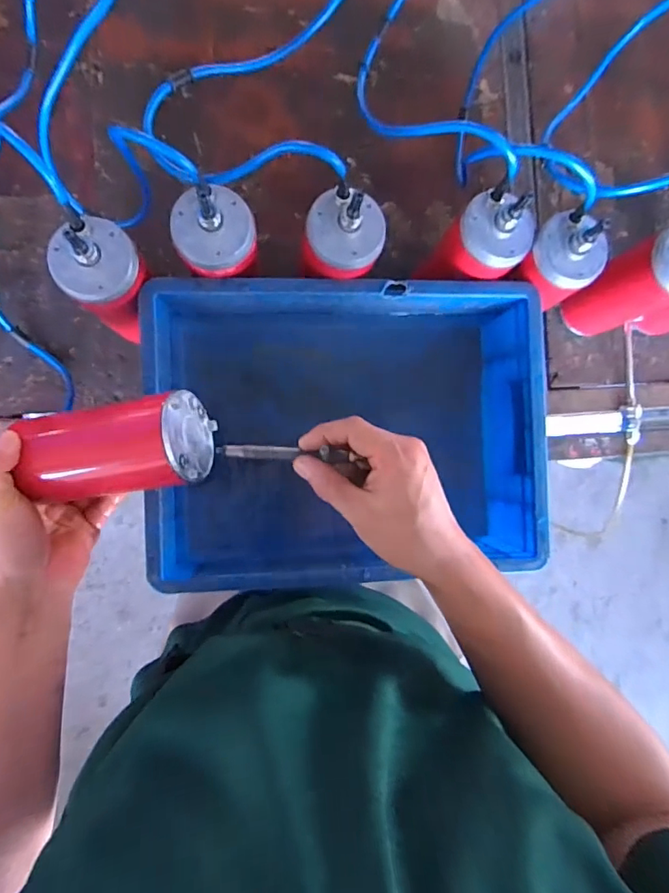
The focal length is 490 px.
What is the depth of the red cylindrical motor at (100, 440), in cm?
42.3
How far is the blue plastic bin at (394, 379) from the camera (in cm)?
55.2
